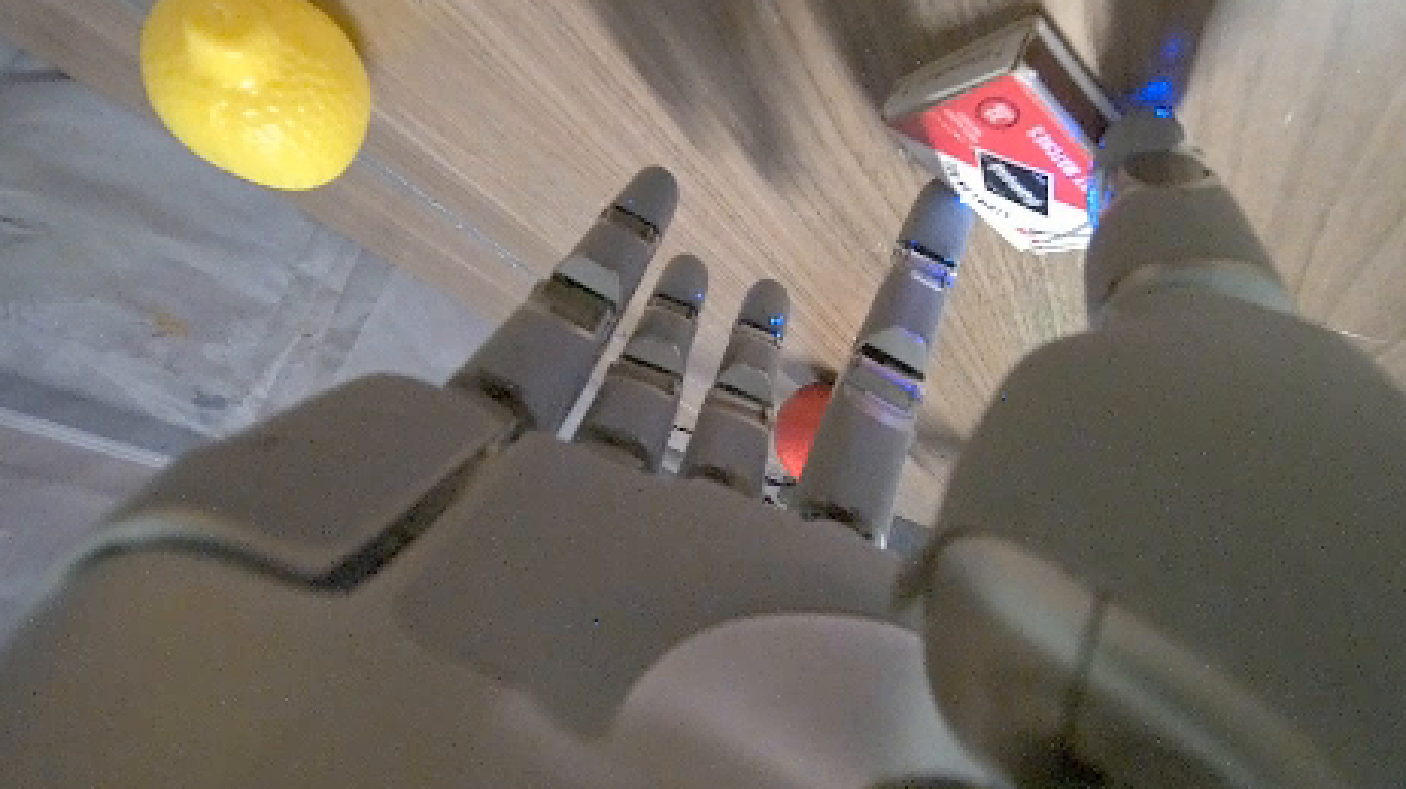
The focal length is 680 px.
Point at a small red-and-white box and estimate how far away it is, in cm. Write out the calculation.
Position in the image: (1000, 113)
Opposite edges: (960, 196), (1086, 70)
Span in pixels = √((1086 - 960)² + (196 - 70)²) = 178 px
Actual span ≈ 3.6 cm
Distance from the camera = focal length · actual span / span in pixels = 680 · 3.6 / 178 = 13.8 cm
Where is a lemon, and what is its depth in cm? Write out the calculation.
Position in the image: (250, 65)
Opposite edges: (204, 155), (305, 4)
Span in pixels = √((305 - 204)² + (155 - 4)²) = 182 px
Actual span ≈ 5.4 cm
Distance from the camera = focal length · actual span / span in pixels = 680 · 5.4 / 182 = 20.2 cm
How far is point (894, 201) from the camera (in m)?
0.198
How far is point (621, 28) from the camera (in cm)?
17.4
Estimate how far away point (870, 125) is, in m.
0.171
